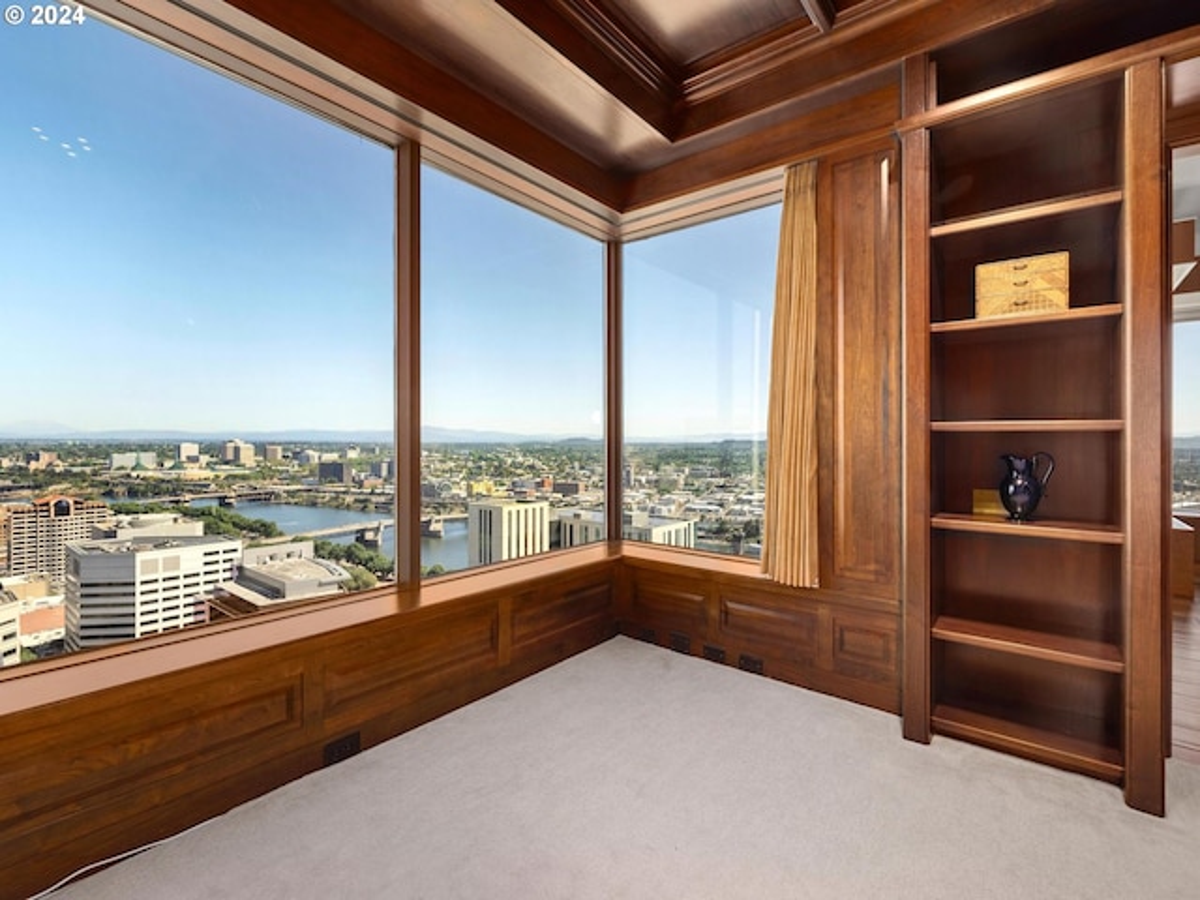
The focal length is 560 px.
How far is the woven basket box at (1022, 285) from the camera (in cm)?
211.9
